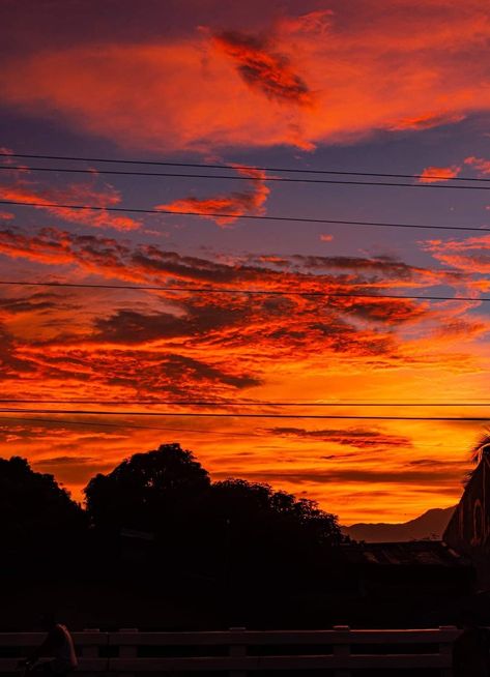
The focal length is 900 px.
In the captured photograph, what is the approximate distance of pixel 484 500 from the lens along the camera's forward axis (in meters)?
48.9

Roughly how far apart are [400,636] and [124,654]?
573 cm

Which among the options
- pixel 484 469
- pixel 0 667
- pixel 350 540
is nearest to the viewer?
pixel 0 667

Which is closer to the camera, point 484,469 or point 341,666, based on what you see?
point 341,666

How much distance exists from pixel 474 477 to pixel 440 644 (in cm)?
3343

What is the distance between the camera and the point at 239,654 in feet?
61.0

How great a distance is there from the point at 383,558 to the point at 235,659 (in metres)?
35.1

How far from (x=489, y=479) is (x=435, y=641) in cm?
3020

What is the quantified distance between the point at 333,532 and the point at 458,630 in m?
35.4

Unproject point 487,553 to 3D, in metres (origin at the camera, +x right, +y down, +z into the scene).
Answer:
(12.83, 11.38, 47.78)

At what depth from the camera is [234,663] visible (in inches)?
725

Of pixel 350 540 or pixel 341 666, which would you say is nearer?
pixel 341 666

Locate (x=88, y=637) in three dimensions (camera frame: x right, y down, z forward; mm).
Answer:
(-3183, 6082, 18375)

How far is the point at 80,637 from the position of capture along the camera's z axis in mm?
18391

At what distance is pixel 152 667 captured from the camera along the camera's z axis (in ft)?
59.9

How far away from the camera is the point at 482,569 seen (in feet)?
158

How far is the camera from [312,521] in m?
54.2

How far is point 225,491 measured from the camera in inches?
2174

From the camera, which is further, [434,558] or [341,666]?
[434,558]

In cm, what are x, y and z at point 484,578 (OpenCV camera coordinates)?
(1251, 1254, 4722)

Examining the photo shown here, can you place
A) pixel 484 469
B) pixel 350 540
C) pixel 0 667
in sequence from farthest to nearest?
pixel 350 540 → pixel 484 469 → pixel 0 667

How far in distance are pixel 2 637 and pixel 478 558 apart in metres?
36.6

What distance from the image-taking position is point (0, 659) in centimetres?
1803
